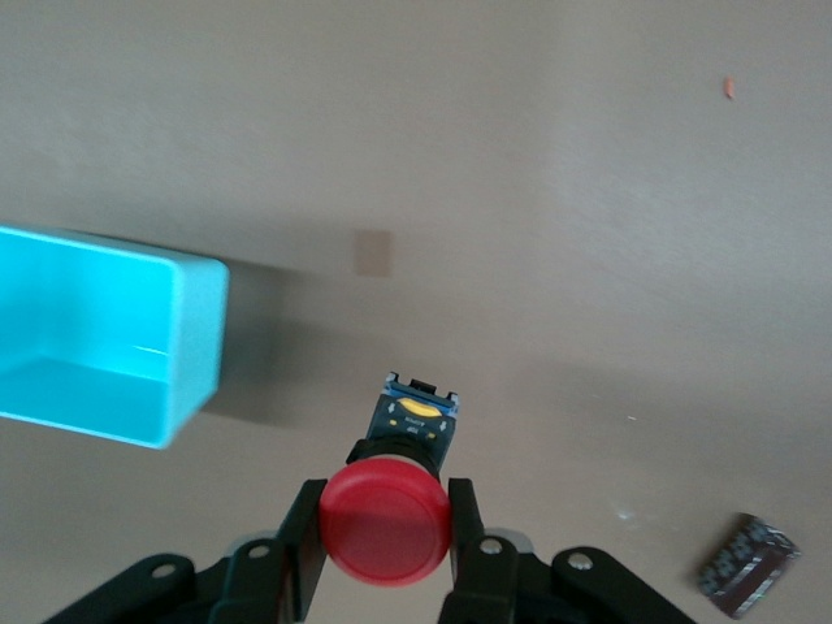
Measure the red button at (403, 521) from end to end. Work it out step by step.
Physical span ≈ 3.5 cm
Opposite edges: (320, 521), (449, 521)
Apparent span = 449 − 320 = 129 px
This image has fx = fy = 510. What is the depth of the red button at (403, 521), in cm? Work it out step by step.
Depth = focal length × physical span / apparent span = 510 × 3.5 / 129 = 13.8 cm
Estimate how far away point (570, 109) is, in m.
0.296
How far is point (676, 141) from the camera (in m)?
0.295
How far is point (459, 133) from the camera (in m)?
0.303
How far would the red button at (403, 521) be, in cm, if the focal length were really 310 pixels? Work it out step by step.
Depth = focal length × physical span / apparent span = 310 × 3.5 / 129 = 8.4 cm
